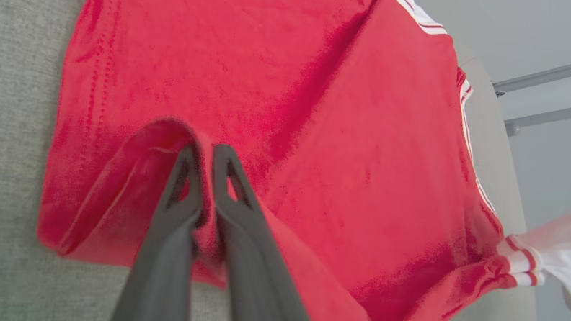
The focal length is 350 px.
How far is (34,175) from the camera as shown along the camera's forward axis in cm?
10.3

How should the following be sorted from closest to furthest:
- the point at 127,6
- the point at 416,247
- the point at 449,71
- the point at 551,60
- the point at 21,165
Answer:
the point at 21,165, the point at 127,6, the point at 416,247, the point at 449,71, the point at 551,60

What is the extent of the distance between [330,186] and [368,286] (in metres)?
0.066

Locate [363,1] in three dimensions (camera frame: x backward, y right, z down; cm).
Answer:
(-27.0, 5.8, -12.0)

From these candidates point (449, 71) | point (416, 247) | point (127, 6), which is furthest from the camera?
point (449, 71)

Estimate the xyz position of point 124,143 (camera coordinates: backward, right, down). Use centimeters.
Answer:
(-11.6, -5.6, -0.6)

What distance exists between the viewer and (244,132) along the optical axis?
0.574 ft

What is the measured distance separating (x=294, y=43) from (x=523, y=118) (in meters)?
1.300

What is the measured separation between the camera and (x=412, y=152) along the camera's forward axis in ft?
0.942

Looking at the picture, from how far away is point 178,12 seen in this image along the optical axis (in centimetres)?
15.4

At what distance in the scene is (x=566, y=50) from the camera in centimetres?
99.0

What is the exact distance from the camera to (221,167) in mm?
92

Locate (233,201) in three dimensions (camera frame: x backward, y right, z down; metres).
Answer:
(-0.085, -0.012, 0.010)

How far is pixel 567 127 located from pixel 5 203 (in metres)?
1.447

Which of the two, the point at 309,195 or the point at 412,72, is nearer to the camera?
the point at 309,195

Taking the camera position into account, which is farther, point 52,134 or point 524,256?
point 524,256

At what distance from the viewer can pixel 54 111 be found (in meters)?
0.110

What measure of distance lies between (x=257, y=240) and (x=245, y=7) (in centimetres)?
15.4

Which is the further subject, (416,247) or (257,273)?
(416,247)

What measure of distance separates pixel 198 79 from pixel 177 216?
0.096 meters

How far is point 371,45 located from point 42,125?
0.231 meters

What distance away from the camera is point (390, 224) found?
0.829ft

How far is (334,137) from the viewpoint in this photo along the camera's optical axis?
0.735ft
